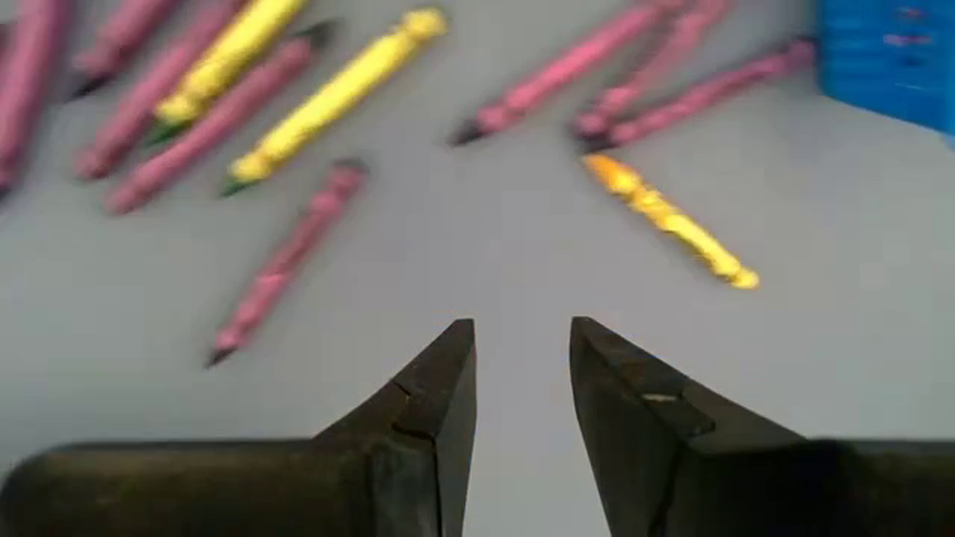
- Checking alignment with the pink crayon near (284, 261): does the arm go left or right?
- Looks like left.
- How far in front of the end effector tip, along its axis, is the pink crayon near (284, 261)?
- Roughly 0.063 metres.
